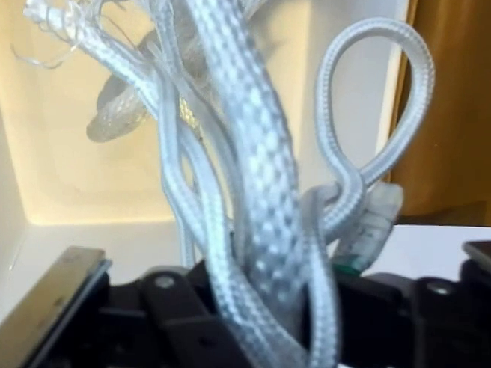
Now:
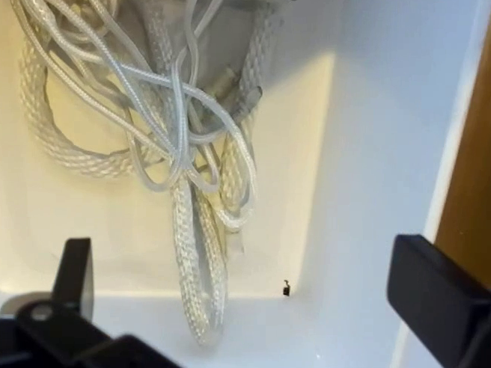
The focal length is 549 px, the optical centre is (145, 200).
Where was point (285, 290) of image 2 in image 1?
hidden
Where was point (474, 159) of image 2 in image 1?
[444, 78]
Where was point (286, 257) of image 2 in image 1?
hidden
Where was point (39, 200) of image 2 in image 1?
[60, 141]
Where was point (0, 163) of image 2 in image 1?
[24, 110]
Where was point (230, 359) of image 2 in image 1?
hidden
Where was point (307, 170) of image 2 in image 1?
[294, 97]
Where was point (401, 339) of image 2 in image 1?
hidden
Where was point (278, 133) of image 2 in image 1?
[265, 65]
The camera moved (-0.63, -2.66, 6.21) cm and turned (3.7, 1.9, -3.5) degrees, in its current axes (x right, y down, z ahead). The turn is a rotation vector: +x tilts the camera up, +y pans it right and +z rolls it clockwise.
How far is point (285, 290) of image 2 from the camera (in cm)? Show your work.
Match in image 1: hidden, so can't triangulate
Estimated depth ≈ 45.2 cm
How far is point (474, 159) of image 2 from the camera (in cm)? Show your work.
Match in image 1: (444, 78)
Lens distortion: small
Without the rotation = (444, 78) rotated by (-3.7, -1.9, 3.5) degrees = (423, 134)
Disparity in x = 423 - 474 = -51 px
Pixels from centre = 423 - 145 = 278 px
Depth = (focal length * move right - pixels from centre * move ahead) / disparity = (549 * (-0.63) - 278 * 6.21) / (-51) = (-345.87 - 1726.38) / (-51) = -2072.25 / (-51) = 40.6 cm
